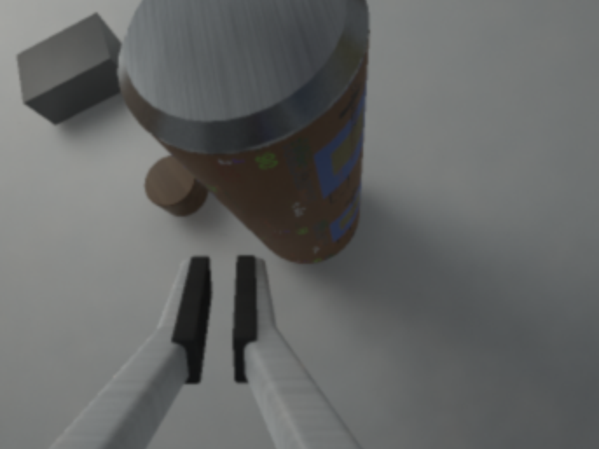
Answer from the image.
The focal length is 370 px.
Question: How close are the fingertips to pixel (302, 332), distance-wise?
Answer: The fingertips are 0.070 meters from pixel (302, 332).

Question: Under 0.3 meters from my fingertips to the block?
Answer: Yes.

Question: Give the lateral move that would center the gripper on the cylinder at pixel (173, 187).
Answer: Looks like 0.031 meters to the left.

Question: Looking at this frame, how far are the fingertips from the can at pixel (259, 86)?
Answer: Approximately 0.077 meters.

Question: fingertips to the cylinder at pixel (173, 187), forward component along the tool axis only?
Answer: 0.076 meters.

